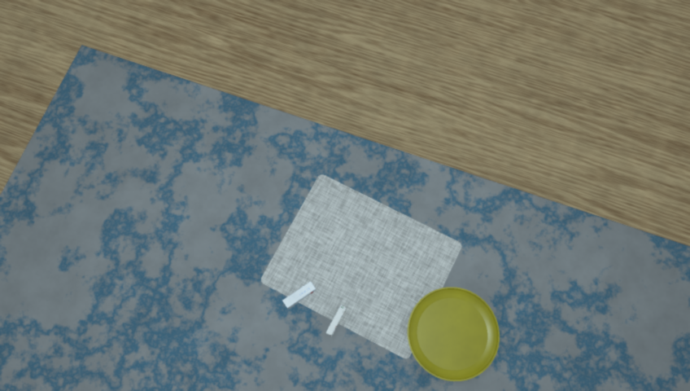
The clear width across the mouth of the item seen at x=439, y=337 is 150 mm.
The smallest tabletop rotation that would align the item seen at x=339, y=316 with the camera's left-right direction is 62 degrees.
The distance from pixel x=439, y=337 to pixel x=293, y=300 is 255 mm.
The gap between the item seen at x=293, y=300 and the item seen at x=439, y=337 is 165 mm.
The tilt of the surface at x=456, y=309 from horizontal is 0 degrees.
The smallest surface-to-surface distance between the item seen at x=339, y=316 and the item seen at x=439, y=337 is 106 mm.
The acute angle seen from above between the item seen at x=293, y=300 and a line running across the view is 34 degrees.
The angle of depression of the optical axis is 73 degrees.
